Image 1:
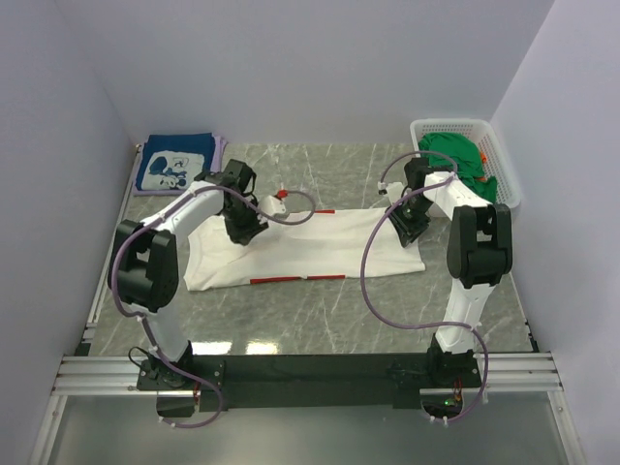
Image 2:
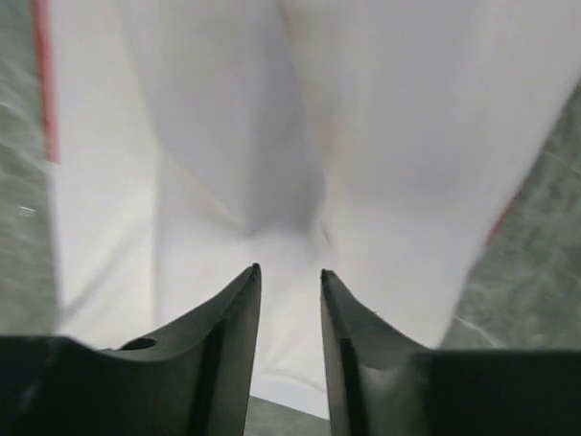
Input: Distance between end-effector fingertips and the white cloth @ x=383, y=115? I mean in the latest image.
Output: around 88 mm
